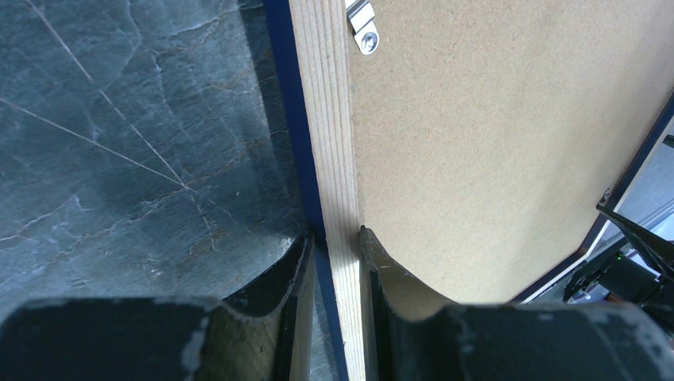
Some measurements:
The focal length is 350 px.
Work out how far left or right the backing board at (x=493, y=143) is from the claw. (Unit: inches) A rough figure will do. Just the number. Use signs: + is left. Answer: -3
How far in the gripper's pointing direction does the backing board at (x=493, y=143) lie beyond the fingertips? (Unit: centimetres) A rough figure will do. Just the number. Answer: 5
